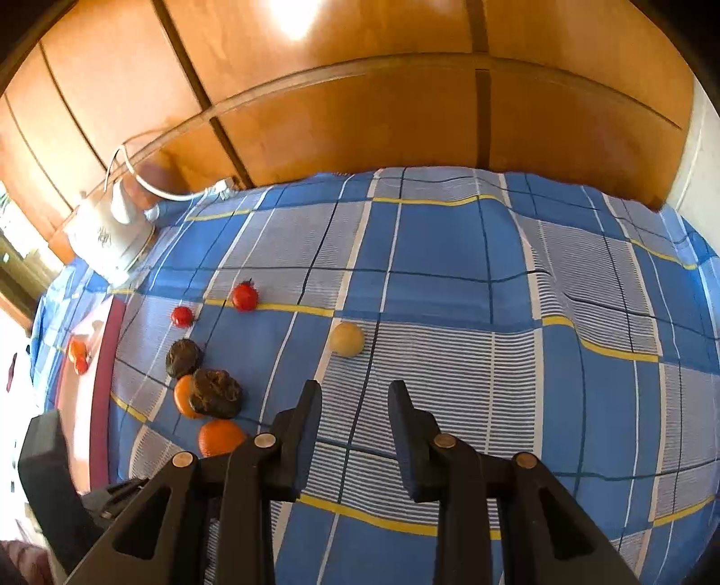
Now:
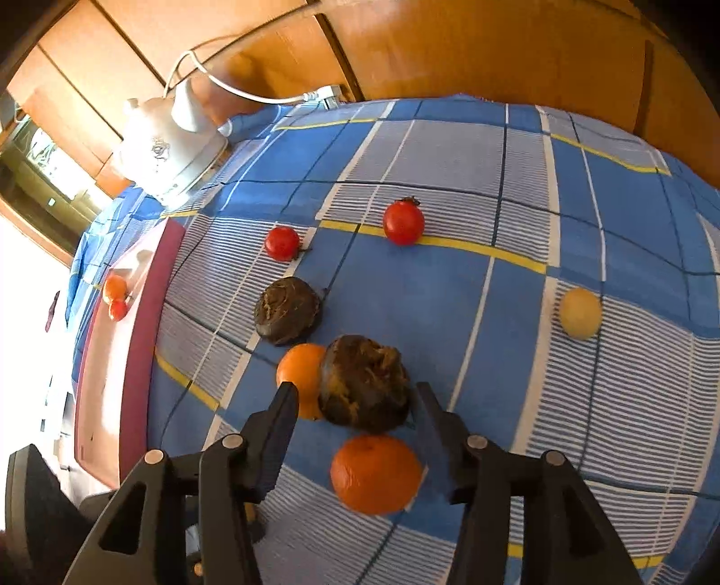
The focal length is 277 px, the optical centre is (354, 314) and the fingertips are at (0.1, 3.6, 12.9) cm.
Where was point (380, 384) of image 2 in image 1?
[213, 390]
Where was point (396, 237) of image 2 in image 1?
[240, 308]
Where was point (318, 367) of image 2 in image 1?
[189, 385]
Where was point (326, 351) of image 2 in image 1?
[193, 377]
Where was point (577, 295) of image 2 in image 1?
[340, 329]
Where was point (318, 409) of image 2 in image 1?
[193, 409]
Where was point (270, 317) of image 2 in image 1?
[172, 362]
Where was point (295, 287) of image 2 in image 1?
[184, 344]
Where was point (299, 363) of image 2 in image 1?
[183, 386]
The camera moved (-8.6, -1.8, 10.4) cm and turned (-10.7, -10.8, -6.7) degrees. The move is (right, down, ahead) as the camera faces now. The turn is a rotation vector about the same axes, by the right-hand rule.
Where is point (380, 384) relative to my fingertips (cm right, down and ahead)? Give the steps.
Match in image 1: (213, 390)
Lens distortion: too large to triangulate
Estimated depth ~ 11.2 cm
Right of the camera = (x - centre x) * depth / focal length = (380 - 354) * 11.2 / 277 = 1.1 cm
Down from the camera = (y - centre y) * depth / focal length = (384 - 314) * 11.2 / 277 = 2.8 cm
From the fingertips = (right, down, depth) - fingertips = (1.1, 2.8, 11.2) - (0.1, 3.6, 12.9) = (1.0, -0.8, -1.7) cm
Between the fingers? maybe
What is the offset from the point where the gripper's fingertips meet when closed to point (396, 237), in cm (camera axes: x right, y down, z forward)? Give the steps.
Match in image 1: (240, 308)
Lens distortion: too large to triangulate
Estimated depth ~ 16.5 cm
Right of the camera ~ 2.6 cm
Down from the camera ~ -4.8 cm
From the fingertips = (right, down, depth) - fingertips = (2.6, -4.8, 16.5) - (0.1, 3.6, 12.9) = (2.5, -8.4, 3.6) cm
Between the fingers? no
